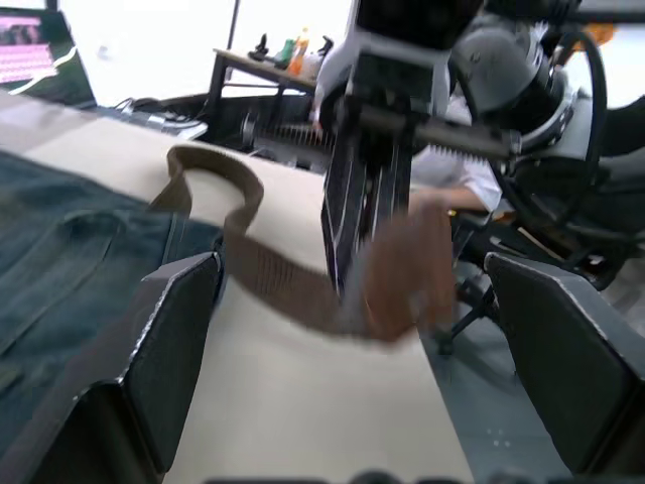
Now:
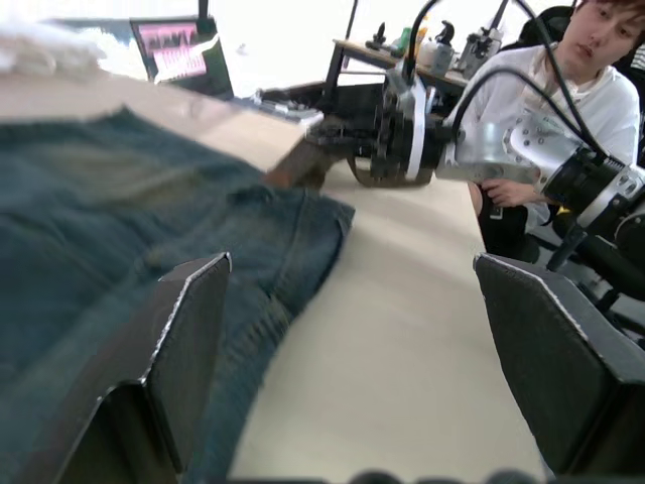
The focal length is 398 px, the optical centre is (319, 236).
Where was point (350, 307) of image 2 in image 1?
[237, 367]
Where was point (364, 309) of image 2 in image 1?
[256, 366]
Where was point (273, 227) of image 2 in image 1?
[125, 267]
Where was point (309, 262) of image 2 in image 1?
hidden
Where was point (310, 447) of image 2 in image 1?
out of view
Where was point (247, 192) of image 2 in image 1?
[90, 221]
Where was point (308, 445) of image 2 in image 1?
out of view
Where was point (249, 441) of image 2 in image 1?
out of view
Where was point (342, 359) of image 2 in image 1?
[228, 454]
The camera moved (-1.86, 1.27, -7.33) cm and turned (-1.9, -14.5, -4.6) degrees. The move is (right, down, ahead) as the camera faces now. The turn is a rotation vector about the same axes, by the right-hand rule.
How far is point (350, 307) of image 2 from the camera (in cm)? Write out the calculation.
Match in image 1: (237, 367)
Lens distortion: small
Without the rotation = (237, 367) rotated by (1.9, 14.5, 4.6) degrees = (330, 347)
Shift in y = 347 - 307 = 40 px
Pixels from centre = 347 - 236 = 111 px
Depth = (focal length * move down - pixels from centre * move ahead) / shift = (398 * 1.27 - 111 * (-7.33)) / 40 = (505.46 - (-813.63)) / 40 = 1319.09 / 40 = 33.0 cm
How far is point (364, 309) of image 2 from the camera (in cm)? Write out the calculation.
Match in image 1: (256, 366)
Lens distortion: small
Without the rotation = (256, 366) rotated by (1.9, 14.5, 4.6) degrees = (348, 349)
Shift in y = 349 - 309 = 40 px
Pixels from centre = 349 - 236 = 113 px
Depth = (focal length * move down - pixels from centre * move ahead) / shift = (398 * 1.27 - 113 * (-7.33)) / 40 = (505.46 - (-828.29)) / 40 = 1333.75 / 40 = 33.3 cm
